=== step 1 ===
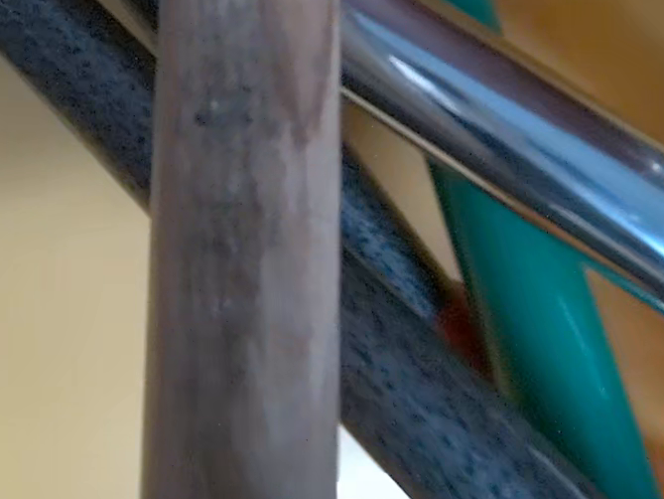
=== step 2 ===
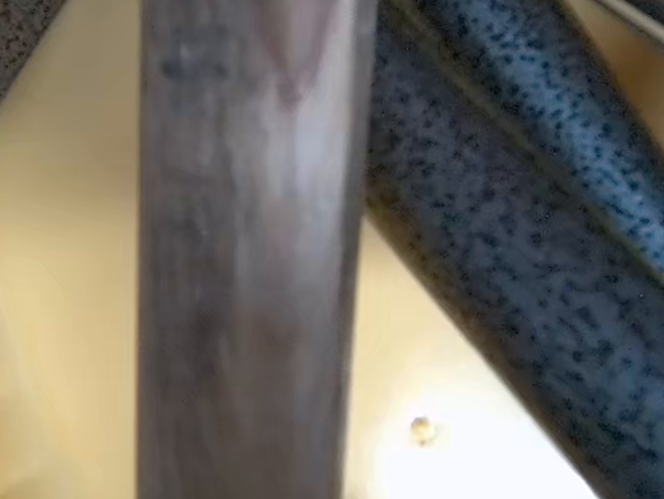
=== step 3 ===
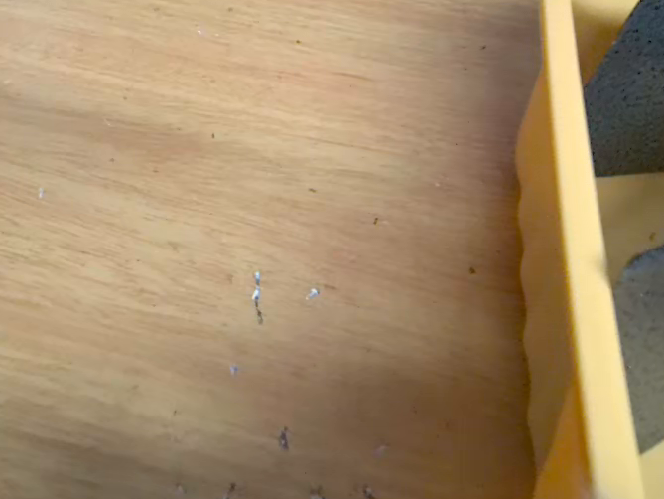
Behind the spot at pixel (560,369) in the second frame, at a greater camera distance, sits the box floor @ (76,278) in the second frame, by 7.8 centimeters.
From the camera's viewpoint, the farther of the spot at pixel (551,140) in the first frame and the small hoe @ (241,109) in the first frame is the spot at pixel (551,140) in the first frame.
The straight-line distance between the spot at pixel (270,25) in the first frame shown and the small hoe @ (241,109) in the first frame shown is 1.1 centimeters.
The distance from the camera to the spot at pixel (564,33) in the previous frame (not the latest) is 9.5 centimeters.
